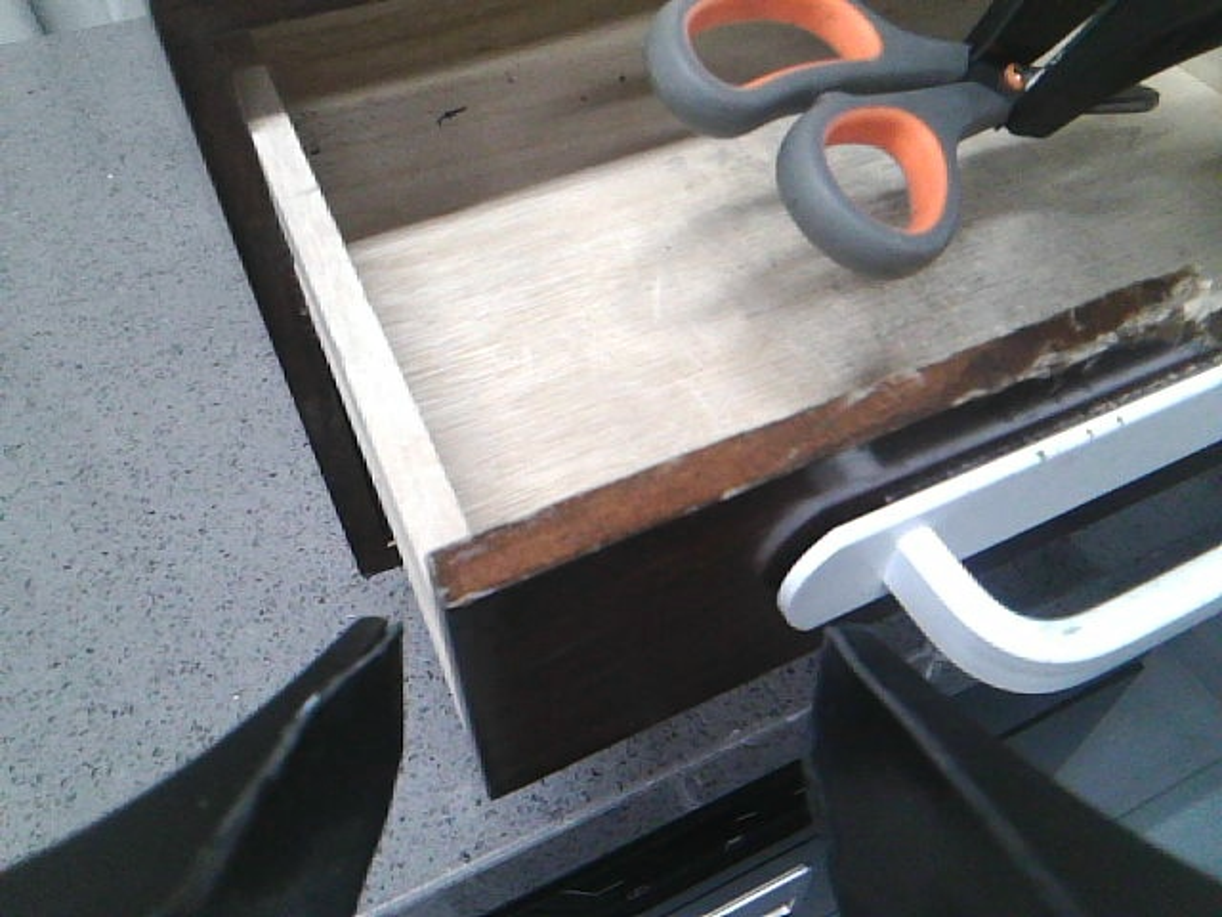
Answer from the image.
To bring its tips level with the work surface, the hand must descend 0.185 meters.
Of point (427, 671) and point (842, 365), point (842, 365) is higher.
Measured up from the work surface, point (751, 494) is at 0.184 meters.
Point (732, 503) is 0.183 meters above the work surface.
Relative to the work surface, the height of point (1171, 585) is 0.162 meters.
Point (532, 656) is 0.162 meters above the work surface.
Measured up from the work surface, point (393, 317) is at 0.116 meters.
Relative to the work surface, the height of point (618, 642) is 0.155 meters.
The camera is 0.293 meters above the work surface.
